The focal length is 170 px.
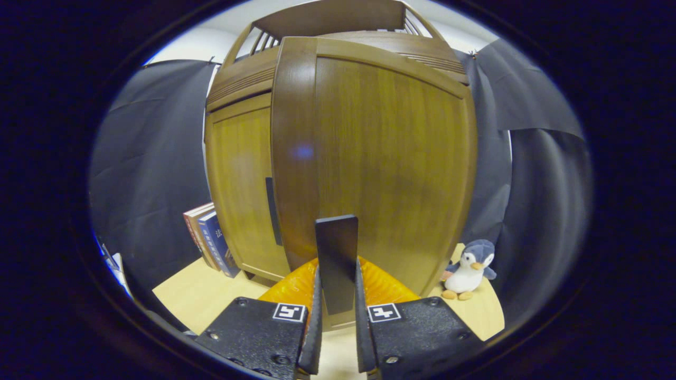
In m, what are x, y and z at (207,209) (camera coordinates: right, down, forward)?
(-0.459, 0.062, 0.450)

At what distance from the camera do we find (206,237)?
40.9cm

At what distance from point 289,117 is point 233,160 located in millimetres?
265

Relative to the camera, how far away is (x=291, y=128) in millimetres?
127

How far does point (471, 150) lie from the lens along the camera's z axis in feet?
0.616

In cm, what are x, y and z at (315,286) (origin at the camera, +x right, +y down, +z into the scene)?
(-1.6, 7.0, 9.6)

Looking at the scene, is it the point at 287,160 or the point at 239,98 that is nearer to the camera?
the point at 287,160

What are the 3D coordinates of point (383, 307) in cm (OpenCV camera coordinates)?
(2.2, 6.5, 6.4)

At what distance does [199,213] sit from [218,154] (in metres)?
0.269

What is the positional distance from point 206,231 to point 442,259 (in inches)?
25.32

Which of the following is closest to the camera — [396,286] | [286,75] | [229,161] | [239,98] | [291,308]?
[291,308]

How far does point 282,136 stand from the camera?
128 mm

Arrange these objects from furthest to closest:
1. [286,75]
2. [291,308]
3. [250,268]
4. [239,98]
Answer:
[250,268] > [239,98] > [286,75] > [291,308]

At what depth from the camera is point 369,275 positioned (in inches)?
4.31

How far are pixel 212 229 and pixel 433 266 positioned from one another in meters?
0.613

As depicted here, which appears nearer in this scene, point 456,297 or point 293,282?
point 293,282

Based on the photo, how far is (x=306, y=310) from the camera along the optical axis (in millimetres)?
65

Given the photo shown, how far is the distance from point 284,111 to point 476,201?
0.984 m

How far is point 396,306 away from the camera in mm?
63

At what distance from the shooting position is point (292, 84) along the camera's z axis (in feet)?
0.373

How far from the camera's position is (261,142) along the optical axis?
28.0cm

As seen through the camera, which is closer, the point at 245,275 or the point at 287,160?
the point at 287,160

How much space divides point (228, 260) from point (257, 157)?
46.2cm
